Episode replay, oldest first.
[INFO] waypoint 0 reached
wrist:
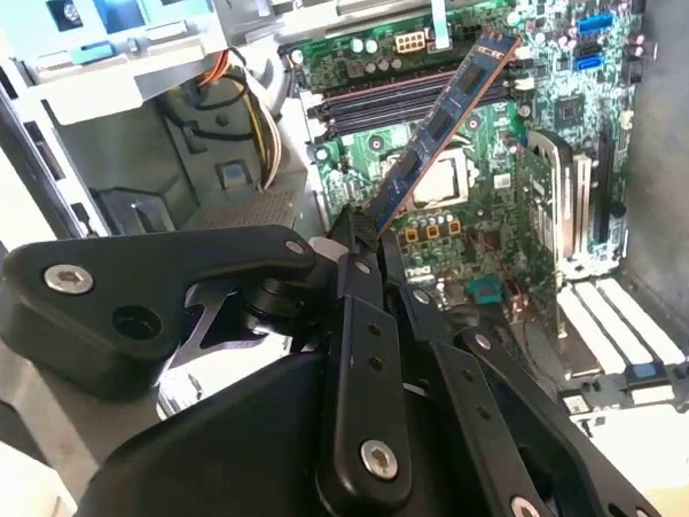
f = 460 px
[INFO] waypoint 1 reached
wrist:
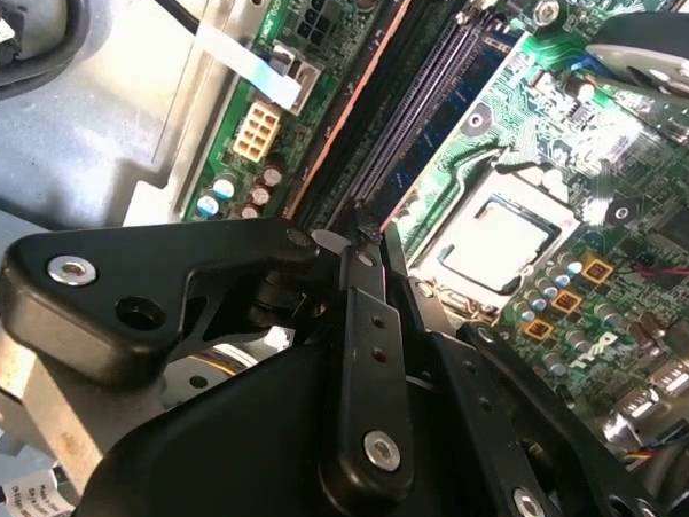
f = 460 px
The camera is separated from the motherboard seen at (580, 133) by 6.5 inches.
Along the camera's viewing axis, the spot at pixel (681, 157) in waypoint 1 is 6.7 inches out.
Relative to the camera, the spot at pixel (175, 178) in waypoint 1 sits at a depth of 7.4 inches.
